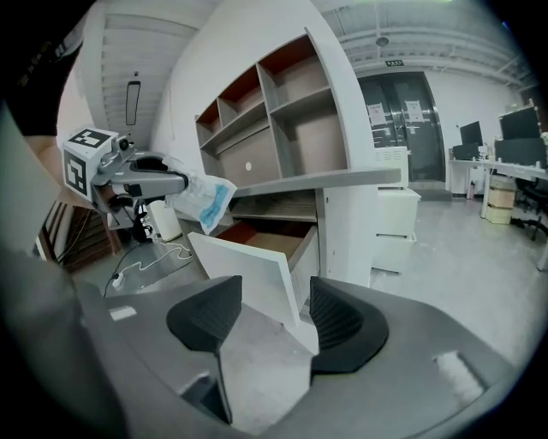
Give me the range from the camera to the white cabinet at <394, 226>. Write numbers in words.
sixty-two centimetres
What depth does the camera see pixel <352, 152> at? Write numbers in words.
thirty-five centimetres
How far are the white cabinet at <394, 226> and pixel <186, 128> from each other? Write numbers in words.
two hundred centimetres
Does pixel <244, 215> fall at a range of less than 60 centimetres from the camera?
yes
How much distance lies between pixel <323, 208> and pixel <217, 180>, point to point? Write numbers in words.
fifteen centimetres
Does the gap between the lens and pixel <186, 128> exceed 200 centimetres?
no
